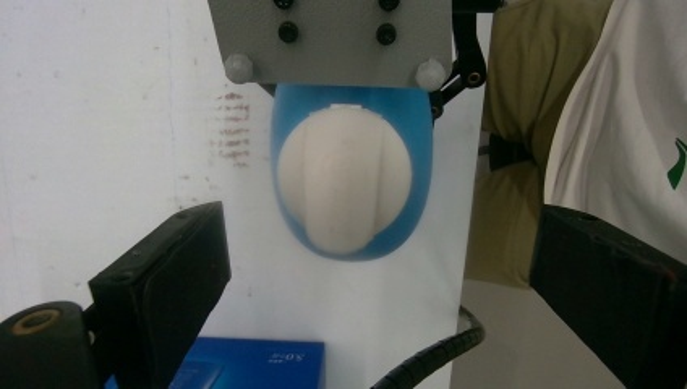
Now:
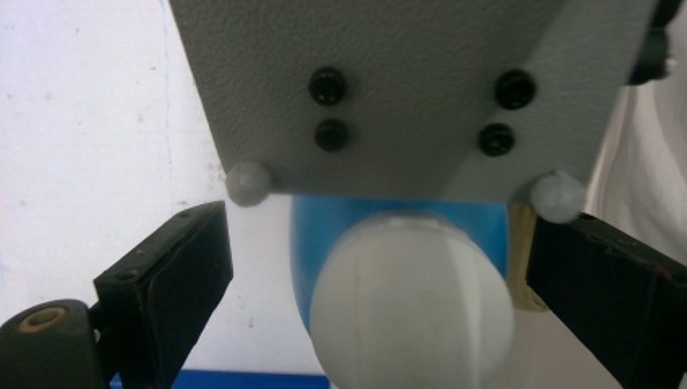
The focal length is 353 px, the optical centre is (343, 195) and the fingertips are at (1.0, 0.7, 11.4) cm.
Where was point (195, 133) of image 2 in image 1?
[196, 111]
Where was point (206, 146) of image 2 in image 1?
[207, 123]
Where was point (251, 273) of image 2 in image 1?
[250, 245]
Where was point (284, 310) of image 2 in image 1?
[280, 280]
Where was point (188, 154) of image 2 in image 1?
[190, 131]
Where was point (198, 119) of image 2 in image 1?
[200, 97]
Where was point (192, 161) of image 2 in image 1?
[193, 137]
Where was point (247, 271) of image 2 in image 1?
[245, 244]
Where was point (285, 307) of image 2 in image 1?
[282, 277]
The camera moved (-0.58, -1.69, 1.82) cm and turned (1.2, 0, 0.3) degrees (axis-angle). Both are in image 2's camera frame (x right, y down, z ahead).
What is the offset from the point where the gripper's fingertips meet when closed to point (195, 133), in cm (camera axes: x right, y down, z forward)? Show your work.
Match in image 1: (196, 111)
Lens distortion: small, but the shift is too small to rely on once the turn is undone
Depth ≈ 32.5 cm
Right of the camera ≈ -13.8 cm
Down from the camera ≈ -5.7 cm
Offset = (right, down, depth) - fingertips = (-13.8, -5.7, 32.5) - (1.0, 0.7, 11.4) = (-14.8, -6.4, 21.1) cm
Between the fingers? no
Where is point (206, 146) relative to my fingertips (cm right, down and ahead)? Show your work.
Match in image 1: (207, 123)
Lens distortion: small
With the camera's turn undone = (207, 123) rotated by (-1.2, 0, -0.3) degrees = (207, 131)
Disparity in y = 131 - 146 = -15 px
Pixels from centre = 131 - 195 = -64 px
Depth = (focal length · move down - pixels from centre · move ahead) / disparity = (353 · (-1.69) - (-64) · 1.82) / (-15) = (-596.57 - (-116.48)) / (-15) = -480.09 / (-15) = 32.0 cm
Right of the camera = (x - centre x) · depth / focal length = (206 - 343) · 32.0 / 353 = -12.4 cm
Down from the camera = (y - centre y) · depth / focal length = (146 - 195) · 32.0 / 353 = -4.4 cm
Offset = (right, down, depth) - fingertips = (-12.4, -4.4, 32.0) - (1.0, 0.7, 11.4) = (-13.4, -5.1, 20.6) cm
Between the fingers? no
